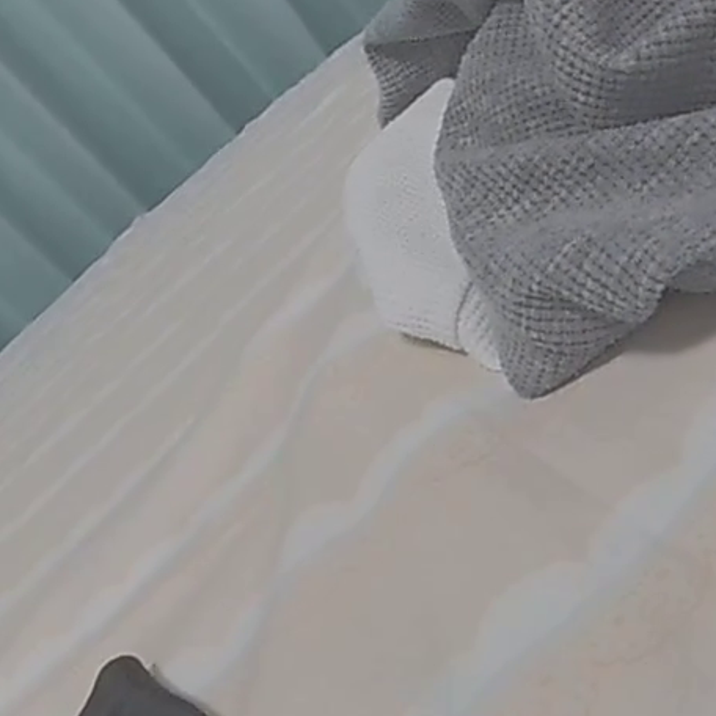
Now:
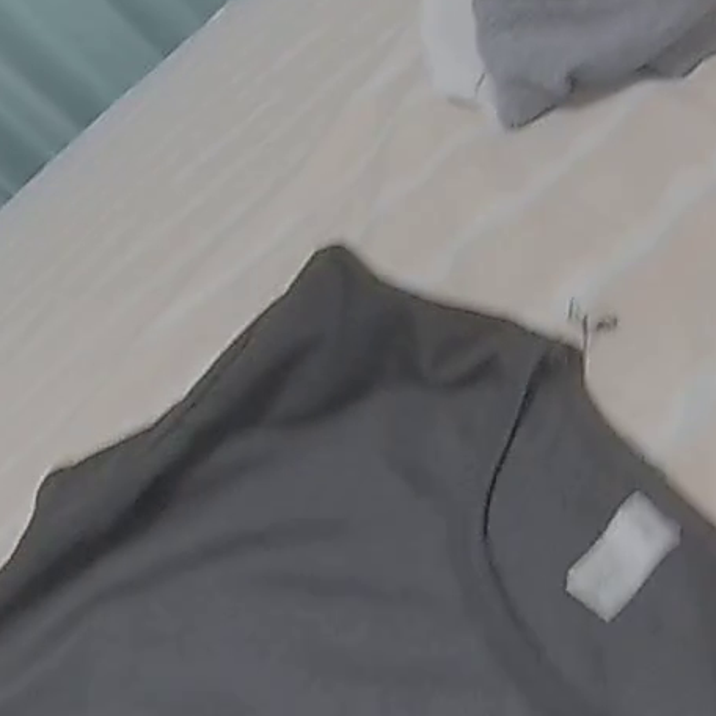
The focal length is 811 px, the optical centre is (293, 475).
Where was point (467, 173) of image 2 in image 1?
[462, 495]
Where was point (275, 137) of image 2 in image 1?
[150, 399]
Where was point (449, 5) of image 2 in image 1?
[394, 177]
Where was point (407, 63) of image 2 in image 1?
[335, 280]
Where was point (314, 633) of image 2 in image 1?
out of view
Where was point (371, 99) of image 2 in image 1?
[281, 340]
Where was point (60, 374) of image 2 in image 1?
out of view
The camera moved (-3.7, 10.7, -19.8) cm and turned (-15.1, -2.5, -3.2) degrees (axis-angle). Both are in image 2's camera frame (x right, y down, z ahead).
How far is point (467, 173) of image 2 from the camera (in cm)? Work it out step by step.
Match in image 1: (462, 495)
Lens distortion: too large to triangulate
Depth by eye ≈ 38.7 cm
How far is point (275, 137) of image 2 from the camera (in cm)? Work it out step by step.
Match in image 1: (150, 399)
Lens distortion: too large to triangulate
Depth by eye ≈ 59.3 cm
